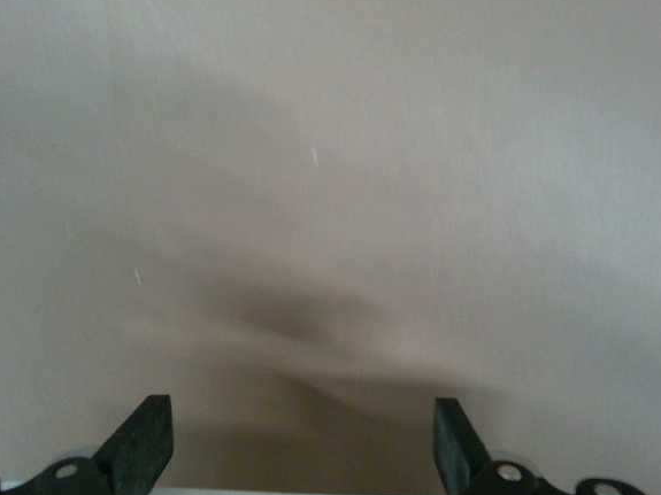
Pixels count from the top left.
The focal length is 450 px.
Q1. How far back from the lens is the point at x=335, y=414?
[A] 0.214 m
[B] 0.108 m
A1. A

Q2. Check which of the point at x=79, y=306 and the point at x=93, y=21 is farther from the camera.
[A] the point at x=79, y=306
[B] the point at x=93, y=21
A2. A

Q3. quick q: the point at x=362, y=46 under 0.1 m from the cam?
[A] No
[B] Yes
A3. A

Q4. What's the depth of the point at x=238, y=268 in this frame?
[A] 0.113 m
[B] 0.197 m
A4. B

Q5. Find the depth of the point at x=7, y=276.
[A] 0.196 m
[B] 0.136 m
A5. A

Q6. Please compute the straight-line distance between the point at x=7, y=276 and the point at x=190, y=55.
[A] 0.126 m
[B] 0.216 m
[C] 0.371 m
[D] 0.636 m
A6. A

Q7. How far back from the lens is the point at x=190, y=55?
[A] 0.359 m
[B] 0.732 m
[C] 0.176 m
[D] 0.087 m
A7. C

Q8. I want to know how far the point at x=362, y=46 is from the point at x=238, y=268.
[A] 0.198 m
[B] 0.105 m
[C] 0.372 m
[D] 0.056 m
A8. B

